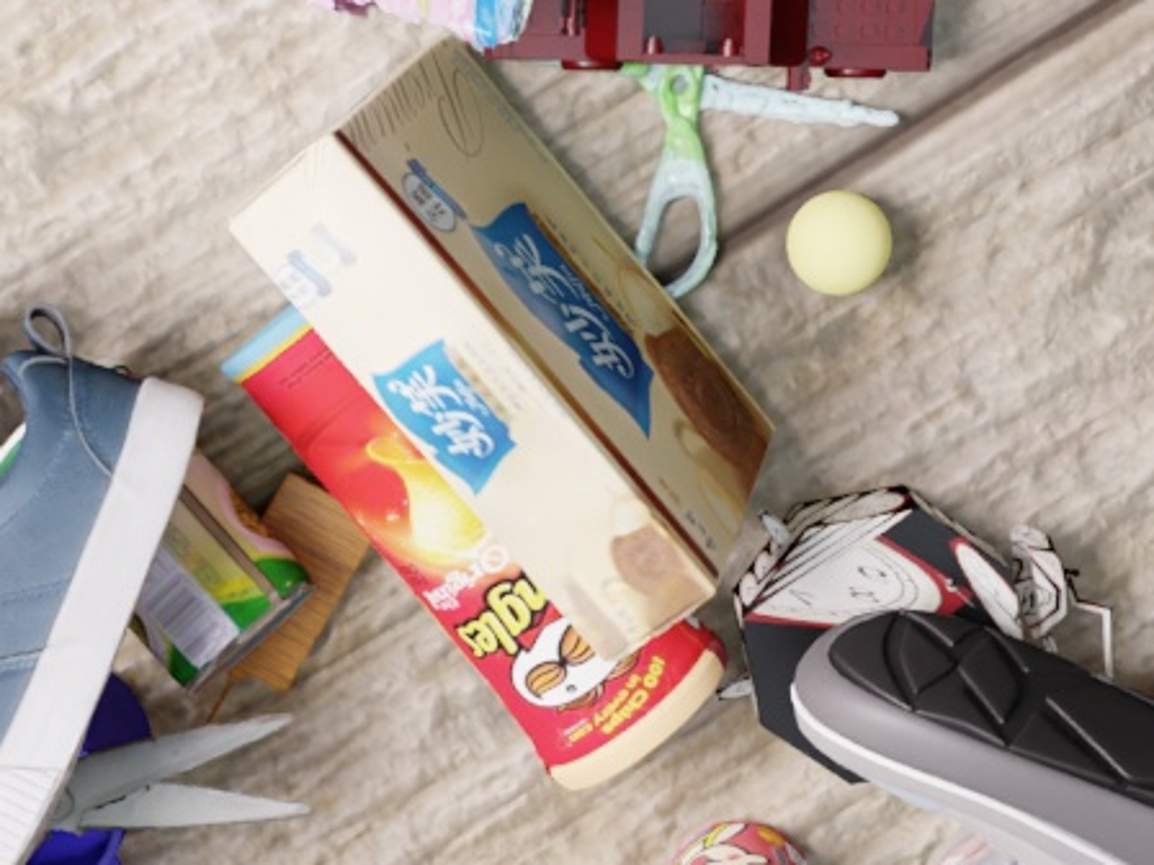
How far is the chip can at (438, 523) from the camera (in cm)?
91.7
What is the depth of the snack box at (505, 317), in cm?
86.3
